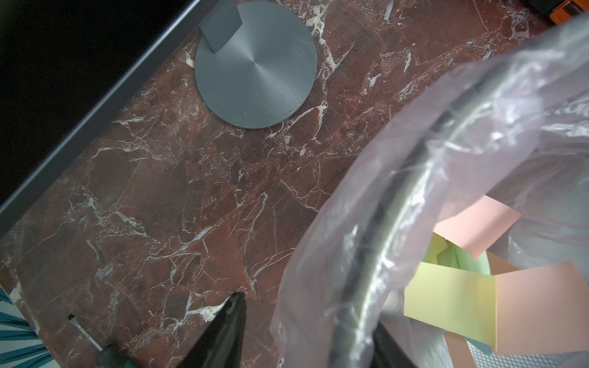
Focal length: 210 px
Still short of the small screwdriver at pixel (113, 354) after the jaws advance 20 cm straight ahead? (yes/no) No
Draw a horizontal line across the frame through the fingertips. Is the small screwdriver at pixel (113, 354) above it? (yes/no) No
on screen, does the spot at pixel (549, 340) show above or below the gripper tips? Below
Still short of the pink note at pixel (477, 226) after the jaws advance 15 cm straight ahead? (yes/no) No
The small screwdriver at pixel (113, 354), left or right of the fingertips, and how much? Left by 26.9 cm
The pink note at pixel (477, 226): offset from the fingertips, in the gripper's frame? Right by 16.5 cm, down by 2.9 cm, forward by 8.6 cm
